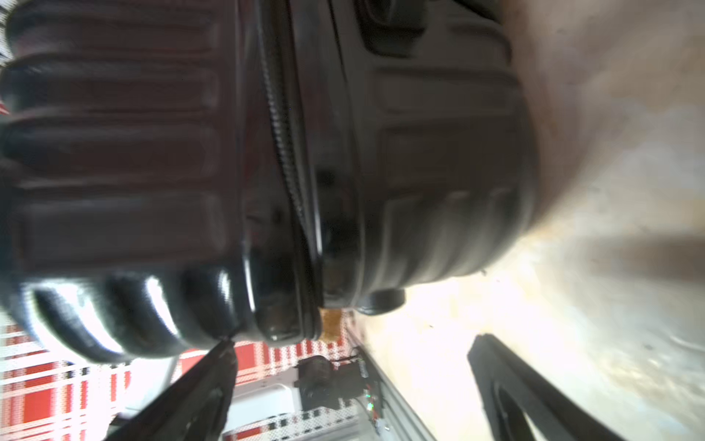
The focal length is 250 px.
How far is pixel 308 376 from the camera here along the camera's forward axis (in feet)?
1.654

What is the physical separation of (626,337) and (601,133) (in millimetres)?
70

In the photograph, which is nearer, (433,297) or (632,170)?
(632,170)

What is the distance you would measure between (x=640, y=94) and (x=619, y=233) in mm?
44

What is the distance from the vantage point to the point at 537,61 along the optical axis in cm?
10.9

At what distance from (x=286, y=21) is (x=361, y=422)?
104.0 centimetres

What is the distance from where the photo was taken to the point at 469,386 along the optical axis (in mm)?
184

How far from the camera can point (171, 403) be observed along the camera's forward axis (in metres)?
0.066

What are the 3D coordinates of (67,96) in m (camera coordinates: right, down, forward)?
(-0.085, -0.034, 0.074)

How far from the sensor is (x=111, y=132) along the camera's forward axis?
0.074 meters

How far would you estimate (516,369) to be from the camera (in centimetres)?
7.5

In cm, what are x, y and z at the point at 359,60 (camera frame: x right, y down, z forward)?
(0.2, -5.0, 8.4)

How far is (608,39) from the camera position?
0.085 metres

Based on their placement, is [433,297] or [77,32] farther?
[433,297]

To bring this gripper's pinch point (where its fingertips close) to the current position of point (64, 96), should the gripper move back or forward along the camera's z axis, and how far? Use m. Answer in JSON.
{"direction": "back", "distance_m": 0.022}

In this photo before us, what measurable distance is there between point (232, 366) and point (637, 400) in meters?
0.148

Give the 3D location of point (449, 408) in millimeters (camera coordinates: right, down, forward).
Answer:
(85, 155, 216)

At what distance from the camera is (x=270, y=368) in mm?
854

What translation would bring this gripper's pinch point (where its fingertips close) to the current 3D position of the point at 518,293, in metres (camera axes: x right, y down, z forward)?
(0.089, -0.013, 0.038)

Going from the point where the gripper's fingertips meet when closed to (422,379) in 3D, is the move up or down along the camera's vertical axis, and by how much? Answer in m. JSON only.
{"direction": "down", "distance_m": 0.110}

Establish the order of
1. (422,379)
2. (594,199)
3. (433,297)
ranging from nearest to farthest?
(594,199) < (433,297) < (422,379)

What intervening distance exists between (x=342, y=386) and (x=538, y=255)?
514mm

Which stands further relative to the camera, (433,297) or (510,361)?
(433,297)

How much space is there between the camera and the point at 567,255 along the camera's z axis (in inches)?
4.20

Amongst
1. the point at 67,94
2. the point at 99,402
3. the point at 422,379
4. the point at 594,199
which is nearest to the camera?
the point at 67,94

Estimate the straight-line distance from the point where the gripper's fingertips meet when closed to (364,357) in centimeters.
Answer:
47.9
